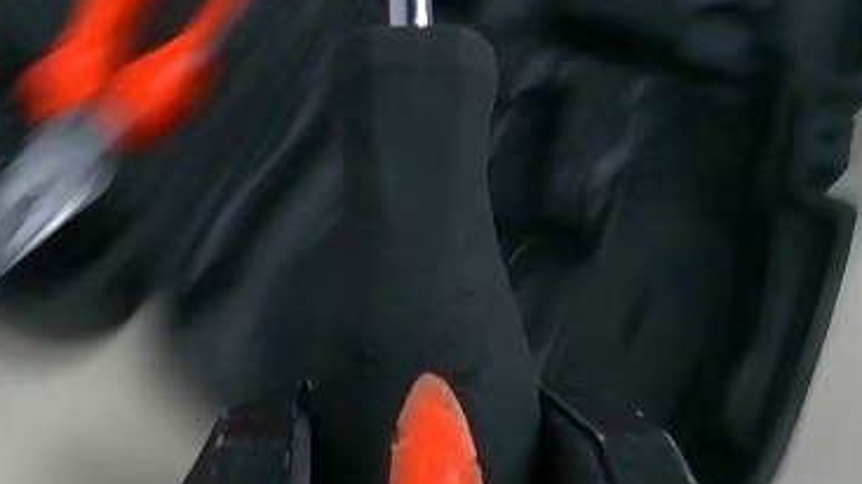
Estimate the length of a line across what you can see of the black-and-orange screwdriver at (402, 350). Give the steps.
True size ≈ 1.8 cm
Edge pixels: (331, 353), (526, 346)
Size in the image = √((526 - 331)² + (353 - 346)²) = 195 px
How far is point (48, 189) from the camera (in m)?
0.213
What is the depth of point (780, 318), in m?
0.203
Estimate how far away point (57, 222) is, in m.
0.209
